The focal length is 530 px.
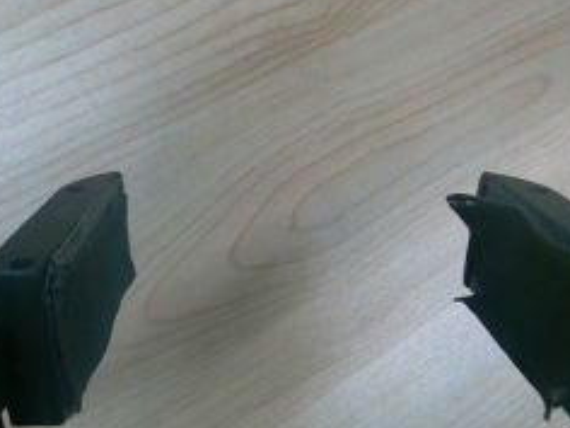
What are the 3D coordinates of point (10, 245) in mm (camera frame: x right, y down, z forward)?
(-42, 5, 77)

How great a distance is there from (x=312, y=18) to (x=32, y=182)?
0.339ft

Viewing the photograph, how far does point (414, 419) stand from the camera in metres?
0.154

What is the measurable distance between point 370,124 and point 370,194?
23 millimetres

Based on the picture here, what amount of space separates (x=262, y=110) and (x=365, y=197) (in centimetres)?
4.3

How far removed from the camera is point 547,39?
18.8cm

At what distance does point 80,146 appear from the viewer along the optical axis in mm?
155

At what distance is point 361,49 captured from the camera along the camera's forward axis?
0.176m

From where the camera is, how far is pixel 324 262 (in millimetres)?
160

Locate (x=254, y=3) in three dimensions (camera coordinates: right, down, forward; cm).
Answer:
(-1.0, -6.9, 17.4)

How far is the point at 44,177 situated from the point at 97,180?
59mm

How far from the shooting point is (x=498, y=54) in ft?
0.603

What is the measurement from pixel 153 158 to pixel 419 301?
9.2cm

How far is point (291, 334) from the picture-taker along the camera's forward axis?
0.505 ft

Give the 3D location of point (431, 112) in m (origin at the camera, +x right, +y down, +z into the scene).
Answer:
(0.048, -0.033, 0.175)

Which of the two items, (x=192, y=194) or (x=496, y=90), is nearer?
(x=192, y=194)

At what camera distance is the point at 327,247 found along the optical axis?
16.1 centimetres

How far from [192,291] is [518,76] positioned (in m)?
0.131

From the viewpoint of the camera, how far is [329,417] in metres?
0.151

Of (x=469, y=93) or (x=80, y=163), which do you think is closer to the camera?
(x=80, y=163)
